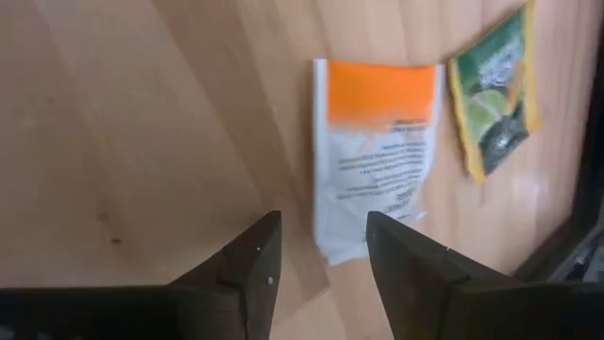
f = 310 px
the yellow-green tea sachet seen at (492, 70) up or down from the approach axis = up
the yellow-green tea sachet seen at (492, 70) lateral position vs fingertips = 9 cm to the right
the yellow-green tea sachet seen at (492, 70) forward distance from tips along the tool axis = 7 cm
